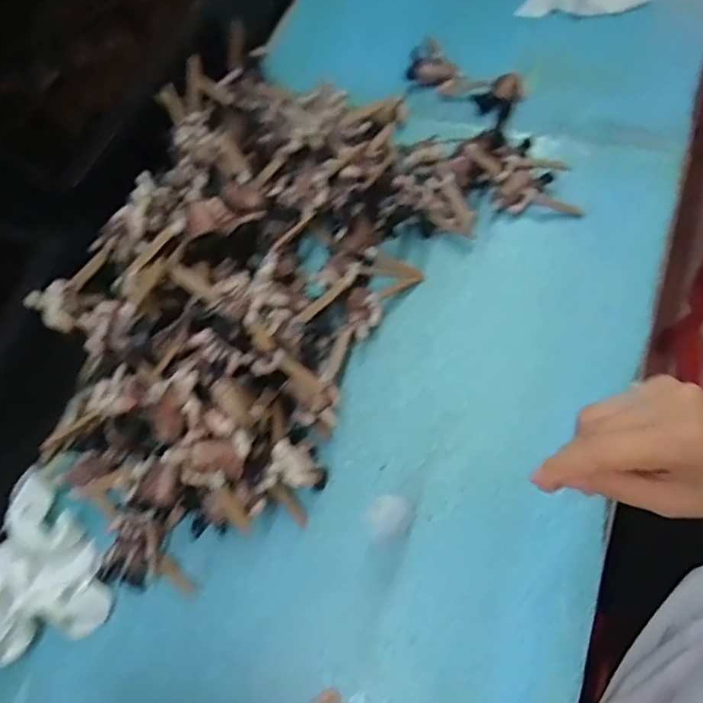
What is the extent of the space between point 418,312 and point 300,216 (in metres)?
0.127

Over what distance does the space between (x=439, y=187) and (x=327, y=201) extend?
0.096m

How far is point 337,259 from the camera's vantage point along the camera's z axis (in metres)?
0.490

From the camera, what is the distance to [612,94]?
1.740 feet

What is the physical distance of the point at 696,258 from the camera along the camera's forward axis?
1408 mm

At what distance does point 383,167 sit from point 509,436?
0.817ft

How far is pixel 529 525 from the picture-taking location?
39.1cm

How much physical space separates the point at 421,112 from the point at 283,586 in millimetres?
446

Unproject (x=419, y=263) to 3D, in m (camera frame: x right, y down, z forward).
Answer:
(0.061, -0.075, 0.499)

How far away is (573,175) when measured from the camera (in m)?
0.500

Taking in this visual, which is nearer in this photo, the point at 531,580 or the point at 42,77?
the point at 531,580

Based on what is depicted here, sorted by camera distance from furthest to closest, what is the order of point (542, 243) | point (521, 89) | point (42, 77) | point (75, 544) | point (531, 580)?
point (42, 77)
point (521, 89)
point (542, 243)
point (75, 544)
point (531, 580)

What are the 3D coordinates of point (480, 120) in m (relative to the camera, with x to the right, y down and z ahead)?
(0.123, -0.215, 0.541)

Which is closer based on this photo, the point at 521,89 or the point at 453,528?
the point at 453,528

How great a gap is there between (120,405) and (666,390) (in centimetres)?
33.1

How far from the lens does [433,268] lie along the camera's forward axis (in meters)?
0.497

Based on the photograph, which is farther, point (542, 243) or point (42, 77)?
point (42, 77)

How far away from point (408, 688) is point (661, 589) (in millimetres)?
353

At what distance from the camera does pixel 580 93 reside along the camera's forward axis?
0.543 metres

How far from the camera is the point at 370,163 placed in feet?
1.653

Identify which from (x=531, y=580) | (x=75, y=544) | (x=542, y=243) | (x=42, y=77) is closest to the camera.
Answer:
(x=531, y=580)

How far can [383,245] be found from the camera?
0.498 m

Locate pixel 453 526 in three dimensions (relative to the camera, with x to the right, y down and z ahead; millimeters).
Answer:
(74, 126, 402)
